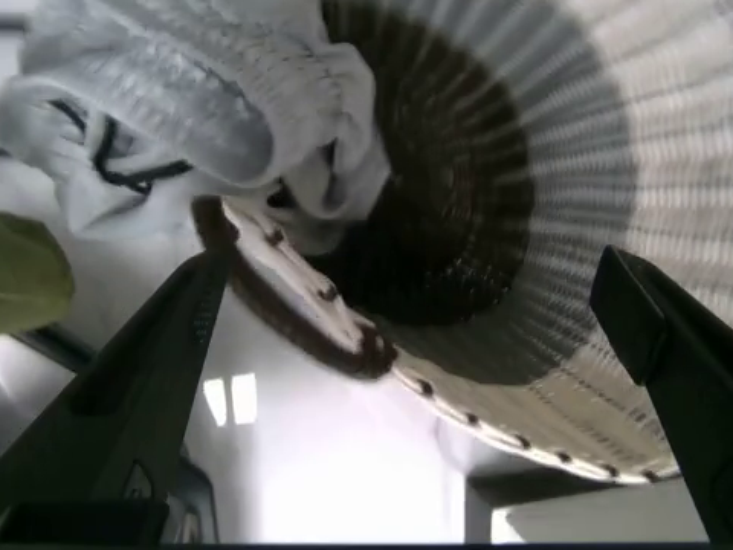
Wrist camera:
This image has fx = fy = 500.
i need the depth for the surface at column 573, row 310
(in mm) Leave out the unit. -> 496
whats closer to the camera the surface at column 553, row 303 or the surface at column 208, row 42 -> surface at column 208, row 42
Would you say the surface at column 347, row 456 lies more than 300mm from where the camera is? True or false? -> true
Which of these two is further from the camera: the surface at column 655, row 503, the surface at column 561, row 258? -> surface at column 655, row 503
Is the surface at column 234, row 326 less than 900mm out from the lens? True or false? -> true
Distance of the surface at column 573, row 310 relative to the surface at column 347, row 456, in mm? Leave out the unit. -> 416
